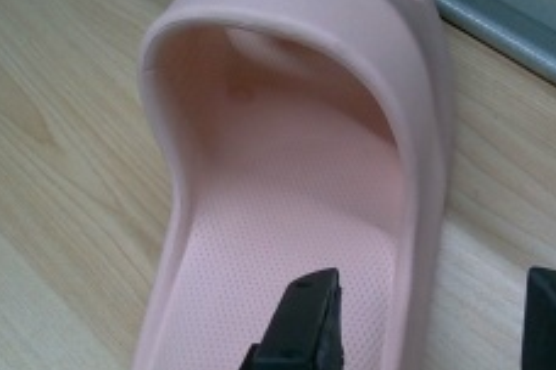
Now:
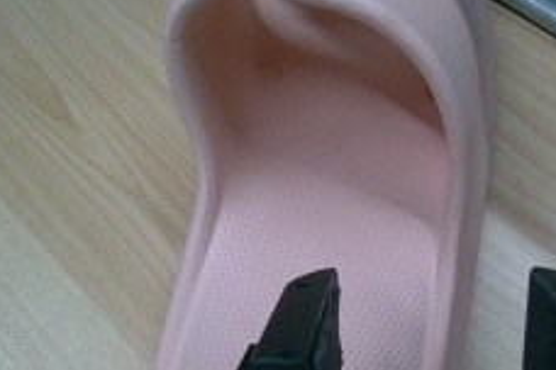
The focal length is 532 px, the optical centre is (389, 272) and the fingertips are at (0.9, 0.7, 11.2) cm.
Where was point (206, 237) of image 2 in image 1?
[179, 249]
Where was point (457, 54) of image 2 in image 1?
[409, 79]
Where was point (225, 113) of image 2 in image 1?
[198, 134]
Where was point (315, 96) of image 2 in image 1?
[284, 117]
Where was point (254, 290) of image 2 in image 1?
[225, 297]
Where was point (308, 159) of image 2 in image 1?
[276, 175]
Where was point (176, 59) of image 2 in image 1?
[150, 86]
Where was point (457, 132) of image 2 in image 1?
[408, 149]
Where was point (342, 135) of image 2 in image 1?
[308, 152]
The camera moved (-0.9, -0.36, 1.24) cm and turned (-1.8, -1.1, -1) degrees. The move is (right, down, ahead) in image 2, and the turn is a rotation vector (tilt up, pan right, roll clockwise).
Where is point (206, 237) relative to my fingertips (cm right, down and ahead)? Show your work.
Match in image 1: (179, 249)
Lens distortion: small
Without the rotation = (179, 249) rotated by (1.8, 1.1, 1) degrees = (191, 229)
Disparity in x = 191 - 206 = -15 px
Pixels from centre = 191 - 389 = -198 px
Depth = (focal length * move right - pixels from centre * move ahead) / disparity = (532 * (-0.9) - (-198) * 1.24) / (-15) = (-478.8 - (-245.52)) / (-15) = -233.28 / (-15) = 15.6 cm
Right of the camera = (x - centre x) * depth / focal length = (206 - 389) * 15.6 / 532 = -5.4 cm
Down from the camera = (y - centre y) * depth / focal length = (237 - 272) * 15.6 / 532 = -1.0 cm
Offset = (right, down, depth) - fingertips = (-5.4, -1.0, 15.6) - (0.9, 0.7, 11.2) = (-6.3, -1.7, 4.4) cm
Is that point where the fingertips would close? no
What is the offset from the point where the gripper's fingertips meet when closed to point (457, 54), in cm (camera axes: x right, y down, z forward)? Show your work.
Match in image 1: (409, 79)
Lens distortion: small
Without the rotation = (409, 79) rotated by (1.8, 1.1, 1) degrees = (423, 60)
Disparity in x = 423 - 457 = -34 px
Pixels from centre = 423 - 389 = 34 px
Depth = (focal length * move right - pixels from centre * move ahead) / disparity = (532 * (-0.9) - 34 * 1.24) / (-34) = (-478.8 - 42.16) / (-34) = -520.96 / (-34) = 15.3 cm
Right of the camera = (x - centre x) * depth / focal length = (457 - 389) * 15.3 / 532 = 2.0 cm
Down from the camera = (y - centre y) * depth / focal length = (54 - 272) * 15.3 / 532 = -6.3 cm
Offset = (right, down, depth) - fingertips = (2.0, -6.3, 15.3) - (0.9, 0.7, 11.2) = (1.1, -7.0, 4.1) cm
Is that point where the fingertips would close? no
